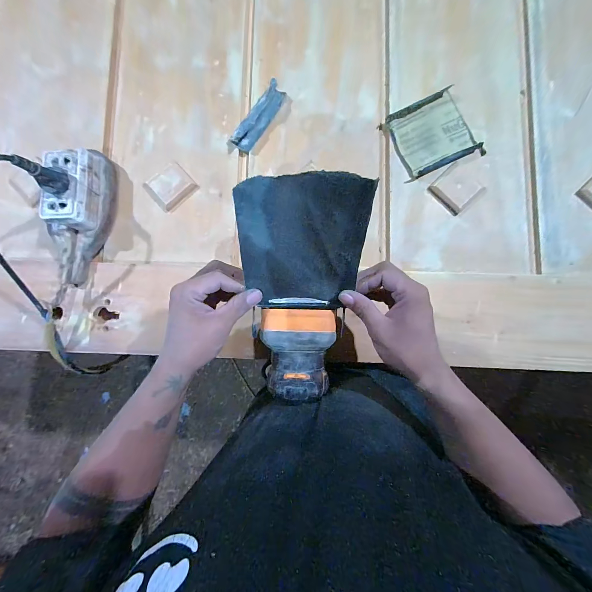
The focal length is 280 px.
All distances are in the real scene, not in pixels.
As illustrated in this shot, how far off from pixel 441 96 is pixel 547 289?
325 mm

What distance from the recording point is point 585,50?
1.396 feet

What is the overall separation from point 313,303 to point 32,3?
2.377 ft

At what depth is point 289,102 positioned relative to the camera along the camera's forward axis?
0.440 m

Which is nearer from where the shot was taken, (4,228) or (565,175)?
(565,175)

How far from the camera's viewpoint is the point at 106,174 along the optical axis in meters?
0.420

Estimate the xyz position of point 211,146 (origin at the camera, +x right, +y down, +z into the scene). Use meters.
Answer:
(-0.136, -0.239, 0.443)

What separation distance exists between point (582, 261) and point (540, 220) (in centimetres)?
8.2

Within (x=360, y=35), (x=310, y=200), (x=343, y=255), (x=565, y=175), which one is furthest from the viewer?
(x=360, y=35)

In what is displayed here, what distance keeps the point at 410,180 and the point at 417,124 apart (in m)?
0.089

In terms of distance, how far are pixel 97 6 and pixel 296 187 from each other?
23.29 inches

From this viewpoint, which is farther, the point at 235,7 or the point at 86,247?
the point at 235,7

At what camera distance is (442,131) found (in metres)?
0.422

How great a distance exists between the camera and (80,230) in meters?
0.408

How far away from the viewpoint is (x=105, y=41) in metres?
0.469

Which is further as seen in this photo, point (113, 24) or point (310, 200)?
point (113, 24)

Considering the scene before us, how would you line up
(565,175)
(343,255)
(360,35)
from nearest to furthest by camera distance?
(343,255)
(565,175)
(360,35)

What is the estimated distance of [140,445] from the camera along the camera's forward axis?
27.5cm

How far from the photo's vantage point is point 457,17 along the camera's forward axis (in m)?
0.446

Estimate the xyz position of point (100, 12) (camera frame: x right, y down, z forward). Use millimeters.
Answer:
(-334, -485, 471)

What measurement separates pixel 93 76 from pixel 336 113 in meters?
0.422

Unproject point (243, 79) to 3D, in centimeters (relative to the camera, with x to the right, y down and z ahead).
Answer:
(-8.6, -35.4, 45.0)

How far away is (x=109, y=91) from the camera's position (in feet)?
1.503
